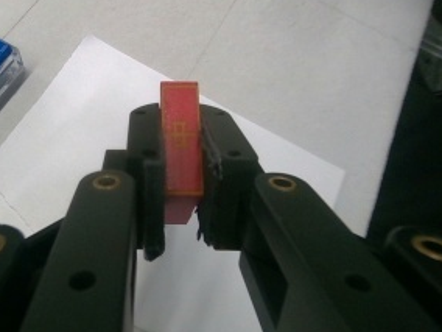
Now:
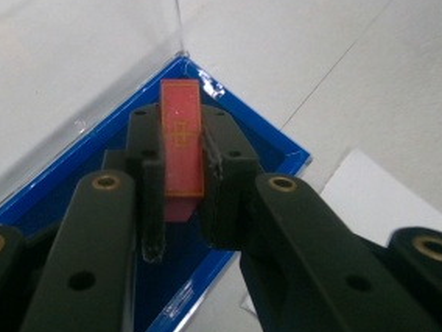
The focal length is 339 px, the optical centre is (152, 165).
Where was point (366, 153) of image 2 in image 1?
[104, 39]
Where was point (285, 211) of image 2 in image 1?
on the gripper
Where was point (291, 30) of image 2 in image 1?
out of view
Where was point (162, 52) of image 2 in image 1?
out of view
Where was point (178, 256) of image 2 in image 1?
out of view
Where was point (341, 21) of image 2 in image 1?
out of view
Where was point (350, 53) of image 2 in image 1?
out of view
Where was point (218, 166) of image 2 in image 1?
on the gripper
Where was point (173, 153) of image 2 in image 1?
moved
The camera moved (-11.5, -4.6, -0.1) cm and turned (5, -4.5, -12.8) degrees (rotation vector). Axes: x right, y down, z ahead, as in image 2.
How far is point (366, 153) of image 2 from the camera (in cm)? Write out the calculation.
In image 1: (104, 39)
Lens distortion: small
Without the rotation = (104, 39) rotated by (-5, 4.5, 12.8) degrees = (157, 68)
Parallax in x = 157 − 366 = -209 px
Pixels from centre = 157 − 152 = 5 px
Depth = (focal length × move right − pixels from centre × move ahead) / parallax = (339 × (-11.5) − 5 × (-0.1)) / (-209) = (-3898.5 − (-0.5)) / (-209) = -3898 / (-209) = 18.7 cm
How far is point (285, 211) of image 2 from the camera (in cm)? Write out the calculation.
In image 1: it moves with the camera, so can't triangulate
Depth by eye ≈ 7.0 cm
